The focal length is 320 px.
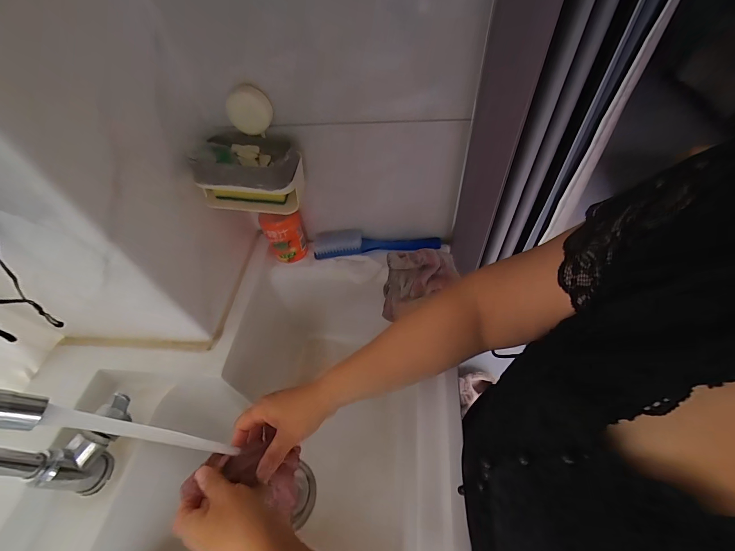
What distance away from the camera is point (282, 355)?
2.337 ft

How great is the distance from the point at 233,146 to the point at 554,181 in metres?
0.710

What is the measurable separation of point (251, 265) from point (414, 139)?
38.8 centimetres

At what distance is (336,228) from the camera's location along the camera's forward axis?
1.970 ft

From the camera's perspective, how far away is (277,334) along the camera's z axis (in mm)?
697

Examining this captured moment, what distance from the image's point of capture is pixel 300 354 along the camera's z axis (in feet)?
2.362

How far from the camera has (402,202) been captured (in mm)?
547

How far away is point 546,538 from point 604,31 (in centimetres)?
71.6

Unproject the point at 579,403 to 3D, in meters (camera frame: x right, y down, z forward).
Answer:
(0.128, 0.077, 0.192)

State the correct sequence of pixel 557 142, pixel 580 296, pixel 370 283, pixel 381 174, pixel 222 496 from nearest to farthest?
pixel 580 296, pixel 222 496, pixel 381 174, pixel 370 283, pixel 557 142

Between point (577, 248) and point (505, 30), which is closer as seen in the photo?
point (577, 248)

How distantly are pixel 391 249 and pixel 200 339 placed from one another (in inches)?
13.79

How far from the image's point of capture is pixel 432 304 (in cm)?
35.7

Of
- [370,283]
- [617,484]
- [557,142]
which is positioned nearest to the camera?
[617,484]

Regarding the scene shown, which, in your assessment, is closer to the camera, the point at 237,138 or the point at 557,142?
the point at 237,138

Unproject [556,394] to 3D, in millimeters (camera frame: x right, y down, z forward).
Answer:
(125, 78, 210)

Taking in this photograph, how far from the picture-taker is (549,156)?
0.709 meters

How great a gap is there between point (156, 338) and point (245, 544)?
347 millimetres

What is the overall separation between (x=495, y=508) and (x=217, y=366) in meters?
0.394

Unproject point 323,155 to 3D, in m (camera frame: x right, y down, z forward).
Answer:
(-0.066, -0.181, 0.481)

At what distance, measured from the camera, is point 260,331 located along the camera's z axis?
2.258ft

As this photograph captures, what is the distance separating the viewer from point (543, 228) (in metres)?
0.893

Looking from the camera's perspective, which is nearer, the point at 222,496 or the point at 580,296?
the point at 580,296
